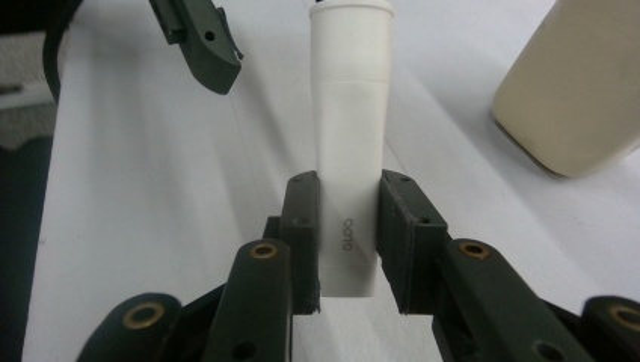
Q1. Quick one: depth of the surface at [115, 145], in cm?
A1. Close to 19.7 cm.

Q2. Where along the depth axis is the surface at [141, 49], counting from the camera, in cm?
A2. 25.2 cm from the camera.

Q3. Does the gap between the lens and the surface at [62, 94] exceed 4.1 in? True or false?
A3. True.

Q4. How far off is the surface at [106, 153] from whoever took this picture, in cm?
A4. Roughly 19.3 cm.

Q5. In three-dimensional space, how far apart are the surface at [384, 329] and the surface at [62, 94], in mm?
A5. roughly 247 mm

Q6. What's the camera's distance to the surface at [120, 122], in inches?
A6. It's 8.2 in away.

